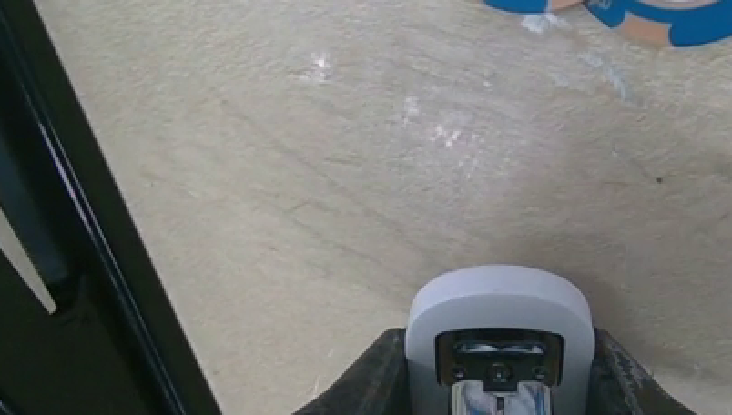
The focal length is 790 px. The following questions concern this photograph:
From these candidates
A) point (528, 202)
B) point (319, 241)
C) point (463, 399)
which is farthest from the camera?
point (319, 241)

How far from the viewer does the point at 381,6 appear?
0.457 feet

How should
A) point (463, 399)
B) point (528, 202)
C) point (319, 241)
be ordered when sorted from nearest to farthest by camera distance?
1. point (463, 399)
2. point (528, 202)
3. point (319, 241)

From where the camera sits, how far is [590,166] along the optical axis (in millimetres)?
134

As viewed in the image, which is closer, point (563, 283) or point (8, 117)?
point (563, 283)

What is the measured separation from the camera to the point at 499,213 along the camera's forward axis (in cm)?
14.4

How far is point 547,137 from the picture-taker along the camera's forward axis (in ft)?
0.444

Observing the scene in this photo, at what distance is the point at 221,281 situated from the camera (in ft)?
0.582

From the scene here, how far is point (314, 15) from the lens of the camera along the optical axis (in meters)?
0.145

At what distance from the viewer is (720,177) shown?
125mm

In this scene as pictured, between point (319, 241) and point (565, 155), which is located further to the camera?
point (319, 241)

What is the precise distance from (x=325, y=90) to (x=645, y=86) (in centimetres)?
5.8

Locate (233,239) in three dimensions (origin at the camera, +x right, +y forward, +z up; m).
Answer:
(-0.026, 0.172, -0.007)

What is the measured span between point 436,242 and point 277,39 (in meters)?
0.047

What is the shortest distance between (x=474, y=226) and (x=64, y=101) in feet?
0.287

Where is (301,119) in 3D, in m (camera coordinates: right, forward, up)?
(-0.011, 0.154, 0.016)

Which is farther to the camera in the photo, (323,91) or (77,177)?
(77,177)

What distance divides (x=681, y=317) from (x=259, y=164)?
8.6 centimetres

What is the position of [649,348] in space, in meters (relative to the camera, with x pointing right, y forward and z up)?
(0.053, 0.142, -0.027)

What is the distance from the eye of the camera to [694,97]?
0.401ft

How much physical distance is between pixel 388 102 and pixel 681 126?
5.2cm

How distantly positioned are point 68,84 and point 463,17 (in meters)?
0.085

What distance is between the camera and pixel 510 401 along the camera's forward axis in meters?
0.120
